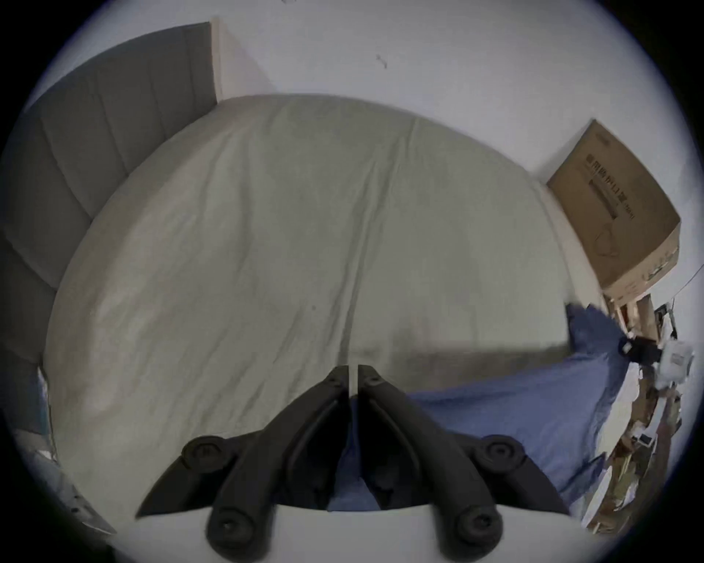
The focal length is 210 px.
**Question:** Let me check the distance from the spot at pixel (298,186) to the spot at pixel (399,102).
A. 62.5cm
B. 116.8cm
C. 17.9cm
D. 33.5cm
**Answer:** A.

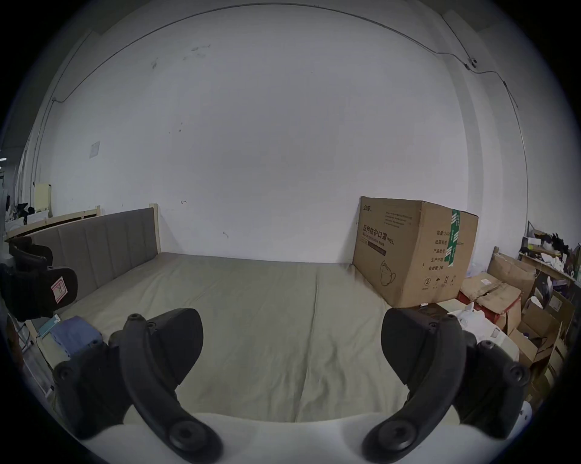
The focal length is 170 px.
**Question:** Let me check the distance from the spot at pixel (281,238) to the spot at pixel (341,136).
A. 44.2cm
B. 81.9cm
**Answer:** B.

